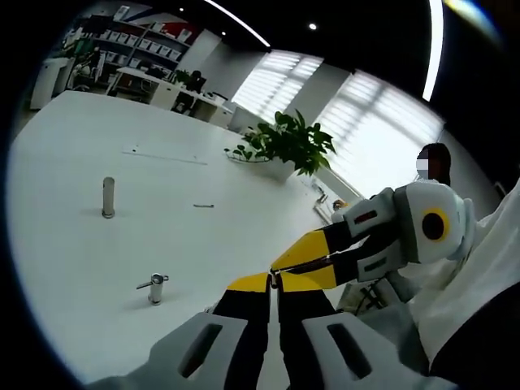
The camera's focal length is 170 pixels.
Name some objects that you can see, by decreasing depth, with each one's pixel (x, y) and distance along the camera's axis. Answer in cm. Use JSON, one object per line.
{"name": "white window blind", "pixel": [274, 83], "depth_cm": 309.0}
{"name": "green potted plant", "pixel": [180, 76], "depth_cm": 217.8}
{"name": "white window blind", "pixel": [379, 132], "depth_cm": 201.9}
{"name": "white desk", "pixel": [165, 96], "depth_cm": 190.7}
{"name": "green potted plant", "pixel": [287, 146], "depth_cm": 78.8}

